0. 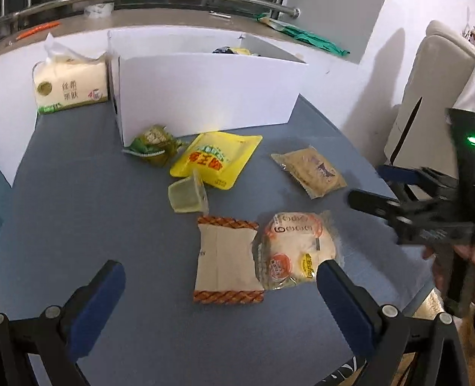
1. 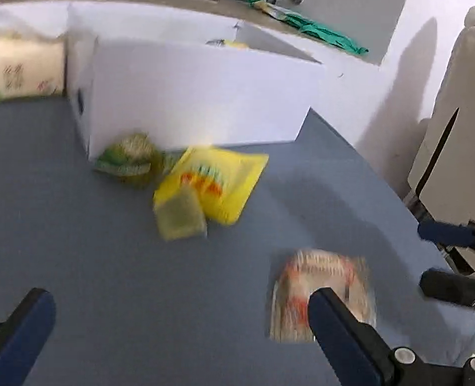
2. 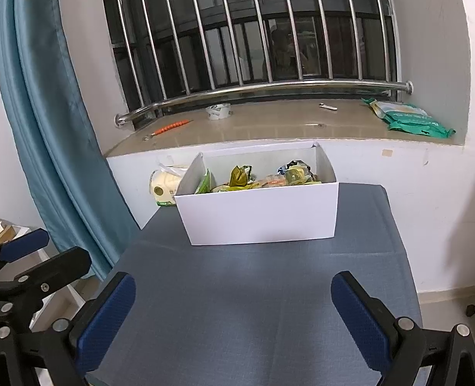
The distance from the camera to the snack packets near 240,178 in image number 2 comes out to 53 centimetres.
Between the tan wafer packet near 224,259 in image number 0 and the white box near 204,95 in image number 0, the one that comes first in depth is the tan wafer packet.
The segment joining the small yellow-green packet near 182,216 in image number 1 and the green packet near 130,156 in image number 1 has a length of 7 centimetres.
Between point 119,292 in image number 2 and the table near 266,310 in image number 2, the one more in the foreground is point 119,292 in image number 2.
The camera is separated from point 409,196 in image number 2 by 56 centimetres.
